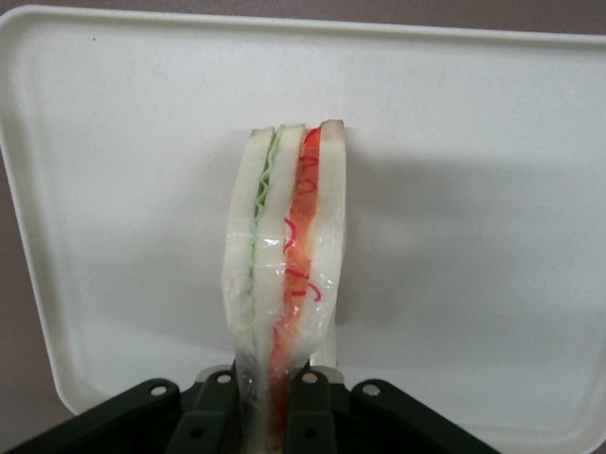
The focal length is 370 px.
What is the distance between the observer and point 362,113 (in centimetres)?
19.3

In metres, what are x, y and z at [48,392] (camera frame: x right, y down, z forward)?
(-0.192, 0.120, 0.273)

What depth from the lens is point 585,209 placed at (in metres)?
0.203

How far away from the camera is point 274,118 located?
19.6 centimetres

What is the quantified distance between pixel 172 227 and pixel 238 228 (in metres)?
0.098

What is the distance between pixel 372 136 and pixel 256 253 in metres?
0.101

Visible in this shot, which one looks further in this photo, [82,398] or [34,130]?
[82,398]

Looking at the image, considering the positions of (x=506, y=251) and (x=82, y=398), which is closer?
(x=506, y=251)

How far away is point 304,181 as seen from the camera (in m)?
0.152

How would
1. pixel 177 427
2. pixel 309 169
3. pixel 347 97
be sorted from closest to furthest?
pixel 177 427, pixel 309 169, pixel 347 97

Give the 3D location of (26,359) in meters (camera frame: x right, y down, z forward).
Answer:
(-0.202, 0.092, 0.264)

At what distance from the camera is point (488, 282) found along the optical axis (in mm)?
222

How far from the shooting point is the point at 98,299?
0.790 ft

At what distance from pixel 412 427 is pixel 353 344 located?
0.499 ft

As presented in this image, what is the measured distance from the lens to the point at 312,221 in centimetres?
13.6

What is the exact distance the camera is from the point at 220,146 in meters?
0.203

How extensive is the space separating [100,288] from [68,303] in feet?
0.087

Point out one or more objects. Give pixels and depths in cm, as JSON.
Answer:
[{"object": "cream tray", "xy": [472, 189], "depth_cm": 20.3}, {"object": "sandwich", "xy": [284, 264], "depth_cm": 13.3}]
